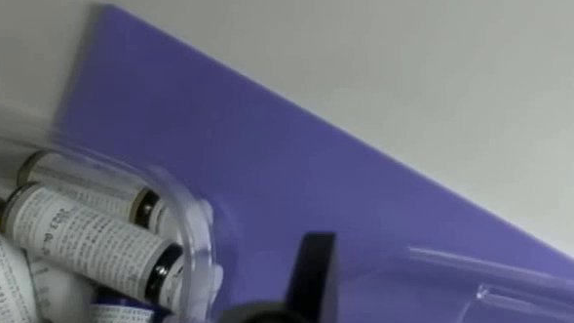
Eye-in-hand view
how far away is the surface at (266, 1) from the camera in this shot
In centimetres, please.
28.7 centimetres.
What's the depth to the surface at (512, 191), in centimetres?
24.3 centimetres.
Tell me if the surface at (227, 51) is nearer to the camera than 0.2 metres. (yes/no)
No.
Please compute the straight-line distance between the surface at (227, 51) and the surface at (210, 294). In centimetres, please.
9.6 centimetres.
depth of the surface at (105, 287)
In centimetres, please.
29.0 centimetres.
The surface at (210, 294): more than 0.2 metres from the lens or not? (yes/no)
Yes.
